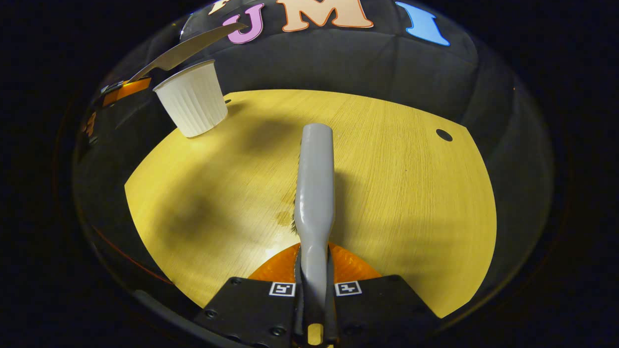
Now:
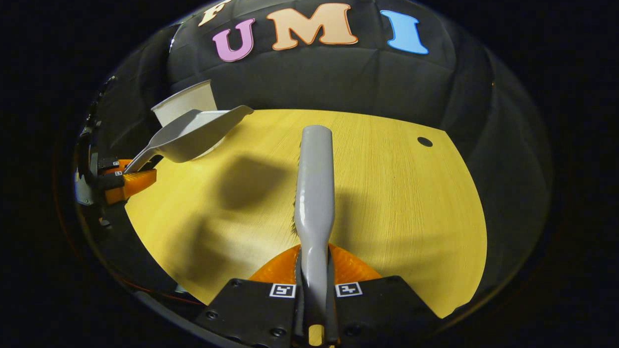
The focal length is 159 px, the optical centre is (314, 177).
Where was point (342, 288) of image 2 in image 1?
on the gripper
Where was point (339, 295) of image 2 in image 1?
on the gripper
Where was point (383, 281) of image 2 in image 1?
on the gripper
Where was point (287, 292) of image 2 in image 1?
on the gripper
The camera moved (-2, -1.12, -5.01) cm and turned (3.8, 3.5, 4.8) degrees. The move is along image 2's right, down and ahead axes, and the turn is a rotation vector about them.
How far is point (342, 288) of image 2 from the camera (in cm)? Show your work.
In image 1: it moves with the camera, so can't triangulate
Depth by eye ~ 6.2 cm
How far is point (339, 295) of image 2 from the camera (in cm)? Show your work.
In image 1: it moves with the camera, so can't triangulate
Depth by eye ~ 5.7 cm
